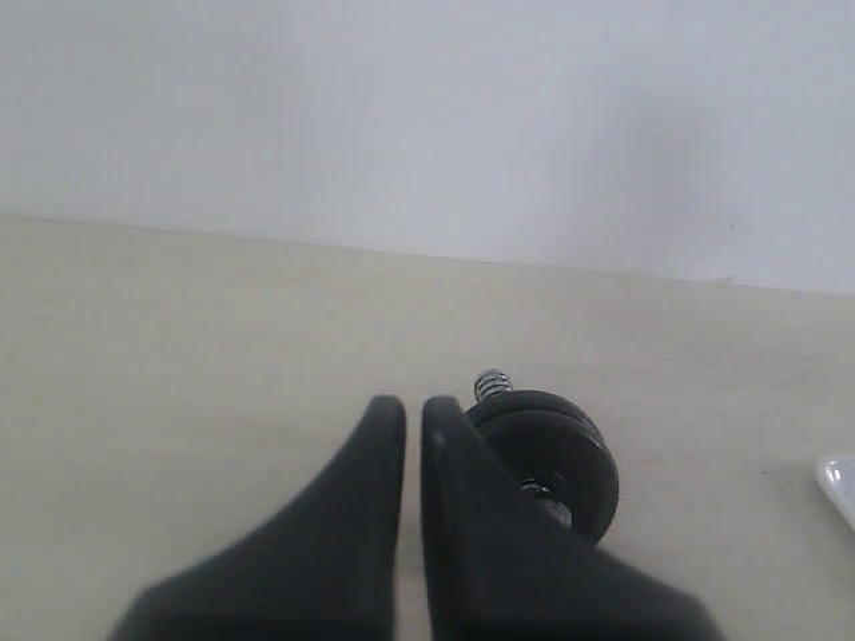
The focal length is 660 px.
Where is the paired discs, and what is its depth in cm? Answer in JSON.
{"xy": [561, 449], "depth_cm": 28.2}
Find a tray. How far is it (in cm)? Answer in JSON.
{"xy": [839, 481], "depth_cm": 39.1}
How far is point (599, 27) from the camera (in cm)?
55.5
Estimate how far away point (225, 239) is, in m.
0.663
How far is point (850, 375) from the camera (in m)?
0.507
